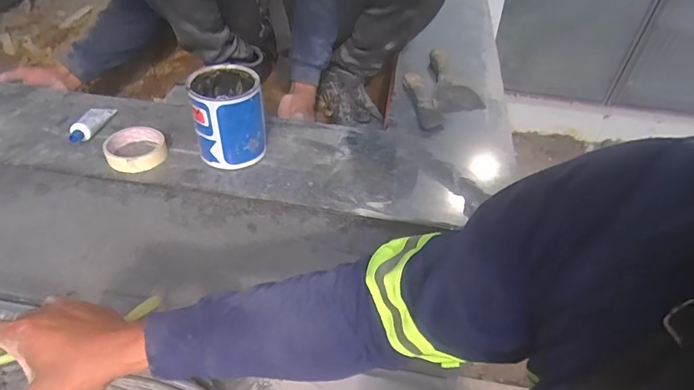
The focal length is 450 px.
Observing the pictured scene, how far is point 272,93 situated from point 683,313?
981mm

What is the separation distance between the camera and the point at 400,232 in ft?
2.051

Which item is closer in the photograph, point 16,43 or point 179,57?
point 179,57

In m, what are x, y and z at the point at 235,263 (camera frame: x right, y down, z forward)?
(-0.185, 0.114, 0.743)

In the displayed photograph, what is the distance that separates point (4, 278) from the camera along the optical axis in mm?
937

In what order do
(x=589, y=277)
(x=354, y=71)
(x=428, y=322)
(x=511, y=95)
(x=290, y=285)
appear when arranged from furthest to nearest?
(x=511, y=95) > (x=354, y=71) > (x=290, y=285) > (x=428, y=322) > (x=589, y=277)

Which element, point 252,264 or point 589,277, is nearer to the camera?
point 589,277

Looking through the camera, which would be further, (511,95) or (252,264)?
(511,95)

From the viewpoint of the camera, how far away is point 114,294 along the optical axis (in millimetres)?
902

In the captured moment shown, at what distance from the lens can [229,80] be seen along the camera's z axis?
676 millimetres

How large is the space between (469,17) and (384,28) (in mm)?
373

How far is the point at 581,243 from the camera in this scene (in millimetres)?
239

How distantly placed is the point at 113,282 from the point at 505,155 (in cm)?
77.7

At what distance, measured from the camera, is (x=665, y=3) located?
2.297m

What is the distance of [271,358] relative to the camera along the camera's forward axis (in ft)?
1.337

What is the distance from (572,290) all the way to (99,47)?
3.246 feet

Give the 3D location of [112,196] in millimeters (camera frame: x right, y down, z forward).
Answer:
(-351, 3, 672)

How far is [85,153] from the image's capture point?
2.281 feet

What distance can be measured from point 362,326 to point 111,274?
25.72 inches

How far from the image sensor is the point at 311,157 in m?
0.710

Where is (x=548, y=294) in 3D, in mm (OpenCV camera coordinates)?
(116, 57, 257)

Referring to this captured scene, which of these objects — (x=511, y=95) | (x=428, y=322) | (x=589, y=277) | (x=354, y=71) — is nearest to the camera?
(x=589, y=277)

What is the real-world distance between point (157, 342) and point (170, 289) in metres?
0.468
